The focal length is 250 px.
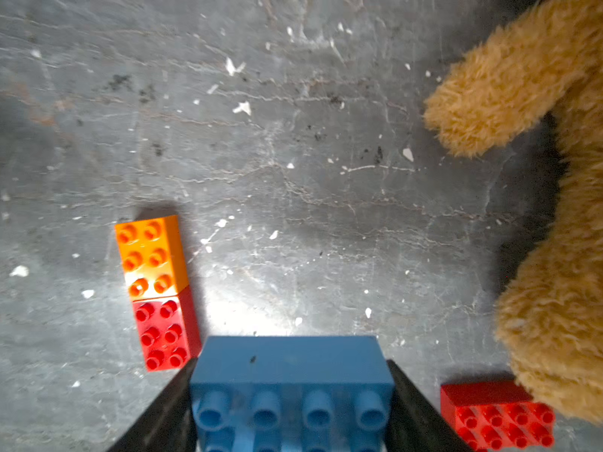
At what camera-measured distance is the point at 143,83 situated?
162 mm

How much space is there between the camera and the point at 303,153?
0.552ft

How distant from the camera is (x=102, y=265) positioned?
17.9 centimetres

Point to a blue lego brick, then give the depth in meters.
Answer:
[290, 394], 0.073 meters

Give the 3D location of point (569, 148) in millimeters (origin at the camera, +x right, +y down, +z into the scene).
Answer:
(155, -41, 151)

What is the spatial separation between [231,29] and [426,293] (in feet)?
0.684

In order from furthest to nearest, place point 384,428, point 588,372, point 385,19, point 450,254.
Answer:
point 450,254, point 385,19, point 588,372, point 384,428

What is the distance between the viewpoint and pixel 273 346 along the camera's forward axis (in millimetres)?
84

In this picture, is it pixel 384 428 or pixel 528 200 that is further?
pixel 528 200

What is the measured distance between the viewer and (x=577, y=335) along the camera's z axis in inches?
4.83

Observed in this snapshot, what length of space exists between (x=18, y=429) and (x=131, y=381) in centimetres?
10.6

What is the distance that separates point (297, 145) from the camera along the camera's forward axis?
16.7cm

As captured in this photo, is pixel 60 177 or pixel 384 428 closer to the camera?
pixel 384 428

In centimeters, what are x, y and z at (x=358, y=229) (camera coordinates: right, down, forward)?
(3.9, 0.2, 17.5)

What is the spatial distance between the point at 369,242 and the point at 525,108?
105 millimetres

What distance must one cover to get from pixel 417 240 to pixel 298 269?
0.084m

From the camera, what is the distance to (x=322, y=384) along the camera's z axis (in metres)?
0.073

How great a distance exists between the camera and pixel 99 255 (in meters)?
0.178
